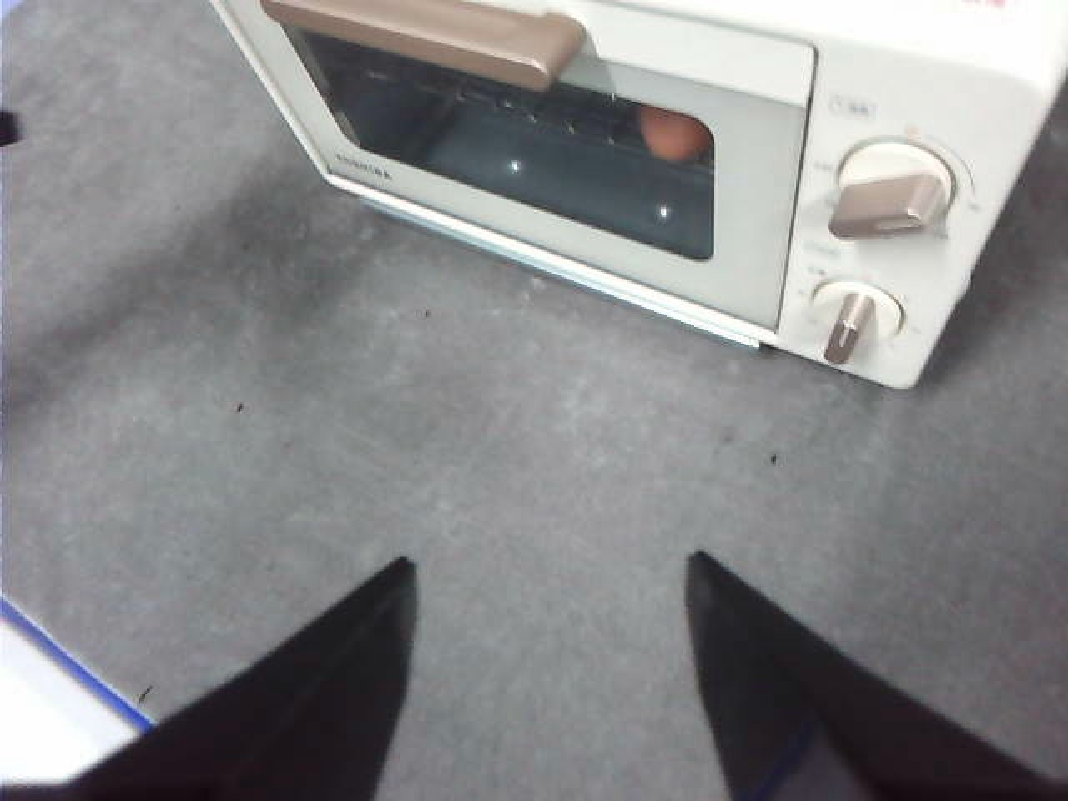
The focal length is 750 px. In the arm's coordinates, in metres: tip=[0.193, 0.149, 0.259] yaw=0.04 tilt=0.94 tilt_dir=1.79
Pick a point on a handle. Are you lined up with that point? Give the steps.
Handle: pixel (503, 45)
Where the gripper would land if lowered straight down: (674, 752)
Error right in the image ≈ -0.024 m
Error up in the image ≈ 0.196 m
Image right, in the arm's axes = (cos(yaw), sin(yaw)) = (cos(0.04), sin(0.04)) = (0.999, 0.040)
Image up, in the arm's axes = (-sin(yaw), cos(yaw)) = (-0.040, 0.999)
Move = error right × image right + error up × image up = -0.024 × (0.999, 0.040) + 0.196 × (-0.040, 0.999) = (-0.032, 0.195) m
Goal = tip + move = (0.193, 0.149) + (-0.032, 0.195) = (0.161, 0.344) m
Length of the move = √((-0.032)² + 0.195²) = 0.198 m
Lined up (within 0.02 m)? 0.198 ≥ 0.02, so no
